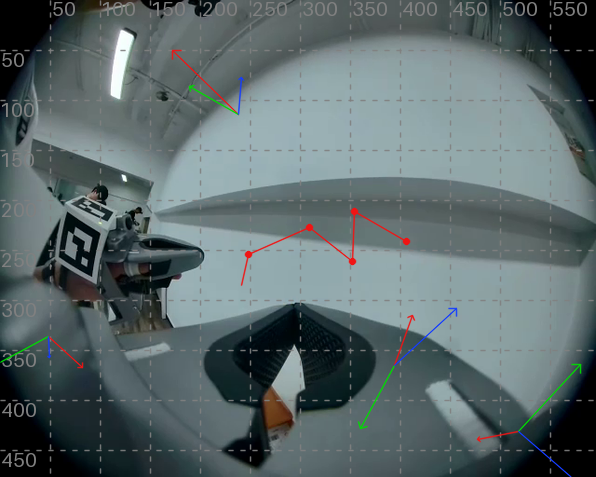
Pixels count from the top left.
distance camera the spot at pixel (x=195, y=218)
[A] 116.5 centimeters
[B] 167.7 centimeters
A
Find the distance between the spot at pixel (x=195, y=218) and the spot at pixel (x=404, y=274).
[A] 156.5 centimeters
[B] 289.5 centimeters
A
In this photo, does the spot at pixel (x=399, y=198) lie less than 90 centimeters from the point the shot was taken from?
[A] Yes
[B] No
A
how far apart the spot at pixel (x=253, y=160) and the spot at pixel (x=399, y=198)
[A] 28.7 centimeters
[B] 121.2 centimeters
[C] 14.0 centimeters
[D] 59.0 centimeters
D
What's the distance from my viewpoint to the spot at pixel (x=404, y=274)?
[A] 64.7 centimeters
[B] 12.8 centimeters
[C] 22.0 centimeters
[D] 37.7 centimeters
D
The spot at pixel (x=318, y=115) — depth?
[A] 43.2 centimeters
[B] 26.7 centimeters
A
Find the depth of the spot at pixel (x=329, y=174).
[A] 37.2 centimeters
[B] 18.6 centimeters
A
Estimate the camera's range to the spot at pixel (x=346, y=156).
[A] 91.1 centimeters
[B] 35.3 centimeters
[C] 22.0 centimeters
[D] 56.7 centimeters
B
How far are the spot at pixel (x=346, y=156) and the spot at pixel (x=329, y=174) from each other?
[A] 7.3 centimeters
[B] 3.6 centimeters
A
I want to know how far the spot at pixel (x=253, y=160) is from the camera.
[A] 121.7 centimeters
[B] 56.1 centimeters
B
